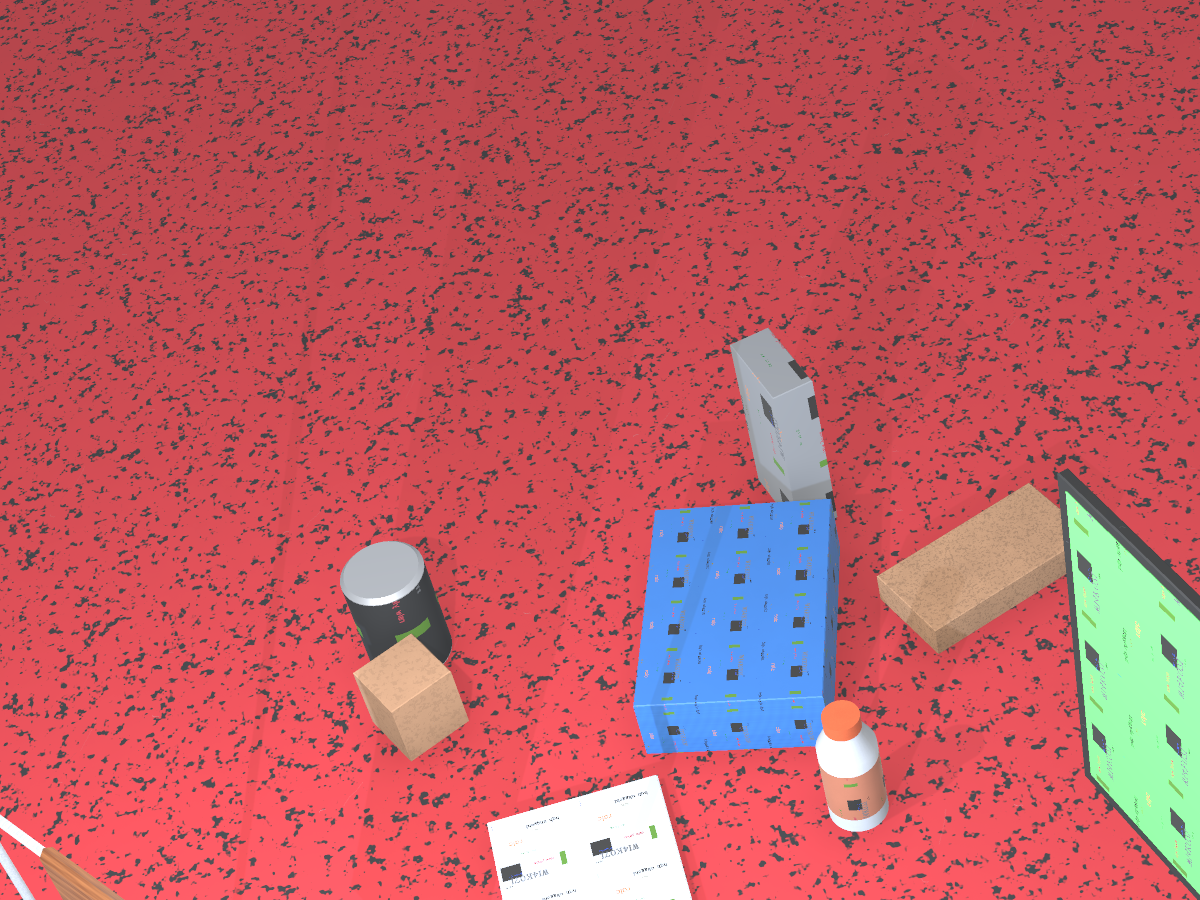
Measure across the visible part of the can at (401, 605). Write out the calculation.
Actual span ≈ 7.3 cm
Opposite edges: (355, 623), (435, 593)
Span in the image = sqrt((435 - 355)^2 + (623 - 593)^2) = 85 px
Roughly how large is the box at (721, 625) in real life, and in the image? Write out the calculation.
Actual span ≈ 16.1 cm
Opposite edges: (642, 623), (836, 629)
Span in the image = sqrt((836 - 642)^2 + (629 - 623)^2) = 194 px
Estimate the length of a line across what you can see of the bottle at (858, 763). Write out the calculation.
Actual span ≈ 4.7 cm
Opposite edges: (820, 771), (880, 759)
Span in the image = sqrt((880 - 820)^2 + (771 - 759)^2) = 61 px
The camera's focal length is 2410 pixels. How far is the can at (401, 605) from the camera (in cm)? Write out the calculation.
Depth = focal length * actual span / span in the image = 2410 * 7.3 / 85 = 207.0 cm
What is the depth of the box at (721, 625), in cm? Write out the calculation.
Depth = focal length * actual span / span in the image = 2410 * 16.1 / 194 = 200.0 cm
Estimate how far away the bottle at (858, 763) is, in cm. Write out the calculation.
Depth = focal length * actual span / span in the image = 2410 * 4.7 / 61 = 185.7 cm
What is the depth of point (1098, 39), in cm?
256.9
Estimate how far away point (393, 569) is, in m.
2.052
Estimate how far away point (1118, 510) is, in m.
2.087
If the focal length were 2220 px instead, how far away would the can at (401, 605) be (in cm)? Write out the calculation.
Depth = focal length * actual span / span in the image = 2220 * 7.3 / 85 = 190.7 cm
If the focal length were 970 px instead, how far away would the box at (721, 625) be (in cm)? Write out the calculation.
Depth = focal length * actual span / span in the image = 970 * 16.1 / 194 = 80.5 cm
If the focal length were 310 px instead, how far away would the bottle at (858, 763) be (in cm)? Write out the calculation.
Depth = focal length * actual span / span in the image = 310 * 4.7 / 61 = 23.9 cm
